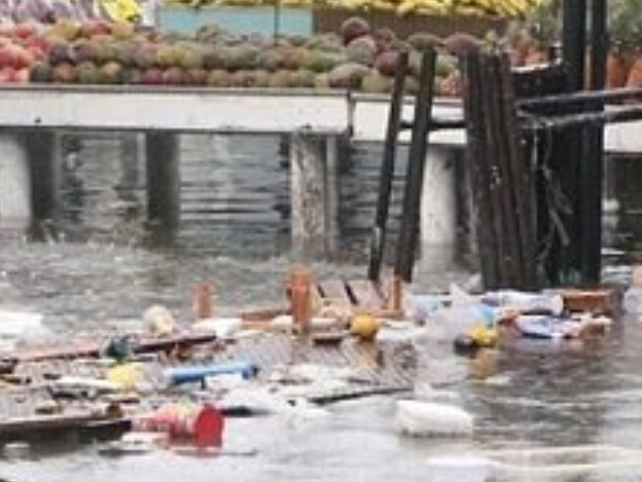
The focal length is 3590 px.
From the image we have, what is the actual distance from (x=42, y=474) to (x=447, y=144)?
26.6ft

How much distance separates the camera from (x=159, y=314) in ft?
47.2

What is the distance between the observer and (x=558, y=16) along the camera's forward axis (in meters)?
19.7

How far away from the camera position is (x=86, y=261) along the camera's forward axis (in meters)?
18.1

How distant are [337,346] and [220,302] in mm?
1969

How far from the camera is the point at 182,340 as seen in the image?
13.9m

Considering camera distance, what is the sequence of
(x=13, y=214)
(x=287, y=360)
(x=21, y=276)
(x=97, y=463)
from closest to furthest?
(x=97, y=463), (x=287, y=360), (x=21, y=276), (x=13, y=214)

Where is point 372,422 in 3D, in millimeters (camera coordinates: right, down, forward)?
(177, 627, 12421)

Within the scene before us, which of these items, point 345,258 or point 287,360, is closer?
point 287,360

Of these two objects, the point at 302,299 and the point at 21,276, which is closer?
the point at 302,299

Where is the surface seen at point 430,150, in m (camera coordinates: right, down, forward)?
(0.58, -0.48, 19.14)

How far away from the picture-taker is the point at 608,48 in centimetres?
1798

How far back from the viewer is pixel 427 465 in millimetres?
11385

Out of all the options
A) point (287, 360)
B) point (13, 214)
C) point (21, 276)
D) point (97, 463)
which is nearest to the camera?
point (97, 463)

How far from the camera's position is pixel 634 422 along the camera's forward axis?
40.7ft

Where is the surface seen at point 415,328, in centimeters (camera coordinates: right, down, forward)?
(39, 36, 1469)

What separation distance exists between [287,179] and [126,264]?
4.95m

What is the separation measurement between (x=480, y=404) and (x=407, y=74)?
180 inches

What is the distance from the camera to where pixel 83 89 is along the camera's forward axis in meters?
20.4

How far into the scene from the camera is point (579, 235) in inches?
658

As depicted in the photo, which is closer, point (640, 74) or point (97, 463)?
point (97, 463)

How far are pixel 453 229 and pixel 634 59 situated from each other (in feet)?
5.17

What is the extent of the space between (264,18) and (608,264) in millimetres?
5320
